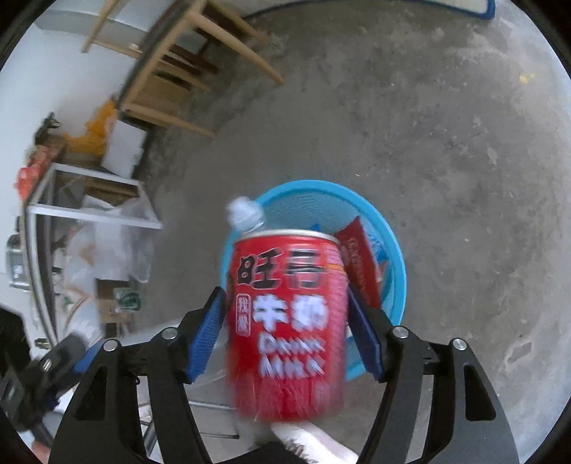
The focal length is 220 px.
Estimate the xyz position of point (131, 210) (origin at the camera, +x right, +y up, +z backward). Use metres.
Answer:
(-0.824, 0.142, -0.989)

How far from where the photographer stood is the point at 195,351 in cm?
6.9

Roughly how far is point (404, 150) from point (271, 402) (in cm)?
44.5

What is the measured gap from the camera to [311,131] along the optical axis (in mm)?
492

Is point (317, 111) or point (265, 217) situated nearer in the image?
point (265, 217)

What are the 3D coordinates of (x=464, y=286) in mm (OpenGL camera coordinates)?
(314, -86, -276)

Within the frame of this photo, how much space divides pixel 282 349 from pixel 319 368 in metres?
0.02

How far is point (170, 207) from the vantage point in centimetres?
89.5

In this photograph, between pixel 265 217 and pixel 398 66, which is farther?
pixel 398 66

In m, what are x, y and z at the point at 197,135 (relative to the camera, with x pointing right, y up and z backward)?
(-0.368, 0.431, -0.825)

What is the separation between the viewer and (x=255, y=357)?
76 millimetres

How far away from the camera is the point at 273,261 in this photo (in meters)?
0.09

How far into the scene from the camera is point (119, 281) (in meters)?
1.21

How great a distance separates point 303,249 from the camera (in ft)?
0.29

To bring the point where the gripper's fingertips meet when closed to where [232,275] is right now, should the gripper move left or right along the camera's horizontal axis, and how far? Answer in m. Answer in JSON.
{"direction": "left", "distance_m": 0.024}

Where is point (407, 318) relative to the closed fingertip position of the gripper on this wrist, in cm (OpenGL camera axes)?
(22.4, -11.2, -20.3)

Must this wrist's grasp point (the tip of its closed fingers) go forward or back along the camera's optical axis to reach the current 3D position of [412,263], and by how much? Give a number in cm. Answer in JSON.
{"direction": "forward", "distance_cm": 21.2}

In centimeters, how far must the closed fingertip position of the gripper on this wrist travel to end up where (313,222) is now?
17.5

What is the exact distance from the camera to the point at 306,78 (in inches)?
20.34

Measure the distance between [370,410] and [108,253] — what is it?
154.3 centimetres

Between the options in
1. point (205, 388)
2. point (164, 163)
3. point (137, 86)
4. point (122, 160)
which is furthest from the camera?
point (122, 160)

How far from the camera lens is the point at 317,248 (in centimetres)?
9.2

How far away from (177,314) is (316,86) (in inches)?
37.50

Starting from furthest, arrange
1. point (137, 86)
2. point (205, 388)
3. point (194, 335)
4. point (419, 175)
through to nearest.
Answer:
point (205, 388), point (137, 86), point (419, 175), point (194, 335)

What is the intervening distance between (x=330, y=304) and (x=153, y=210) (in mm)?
1190

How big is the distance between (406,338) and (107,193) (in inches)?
65.47

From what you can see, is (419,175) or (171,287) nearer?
(419,175)
